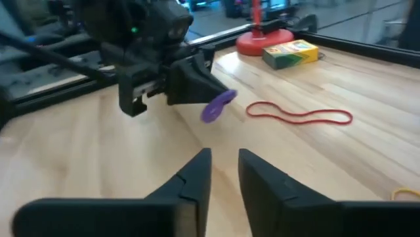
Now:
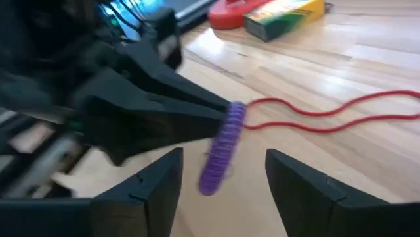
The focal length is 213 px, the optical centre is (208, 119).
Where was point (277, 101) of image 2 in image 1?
[272, 104]
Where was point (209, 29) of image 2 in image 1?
[235, 52]
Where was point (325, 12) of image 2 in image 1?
[318, 58]
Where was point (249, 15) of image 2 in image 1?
[266, 49]
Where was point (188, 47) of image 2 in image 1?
[217, 61]
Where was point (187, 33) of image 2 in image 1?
[218, 51]
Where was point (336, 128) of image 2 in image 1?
[301, 122]
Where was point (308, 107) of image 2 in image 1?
[289, 110]
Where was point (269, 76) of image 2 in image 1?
[271, 90]
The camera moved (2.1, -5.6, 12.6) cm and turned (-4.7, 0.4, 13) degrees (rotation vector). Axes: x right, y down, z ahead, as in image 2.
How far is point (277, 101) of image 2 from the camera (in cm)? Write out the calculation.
Same point in image 1: (272, 104)
Lens distortion: small
Without the rotation = (272, 104) rotated by (4.7, -0.4, -13) degrees = (264, 72)
Parallax in y = 72 - 101 = -29 px
Pixels from centre = 72 - 119 = -47 px
Depth = (focal length · move down - pixels from centre · move ahead) / parallax = (213 · (-5.6) - (-47) · 12.6) / (-29) = (-1192.8 - (-592.2)) / (-29) = -600.6 / (-29) = 20.7 cm
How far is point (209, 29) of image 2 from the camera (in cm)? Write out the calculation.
Same point in image 1: (235, 52)
Lens distortion: small
Without the rotation = (235, 52) rotated by (4.7, -0.4, -13) degrees = (216, 28)
Parallax in x = 216 - 209 = 7 px, too small to triangulate
Depth by eye ≈ 43.9 cm
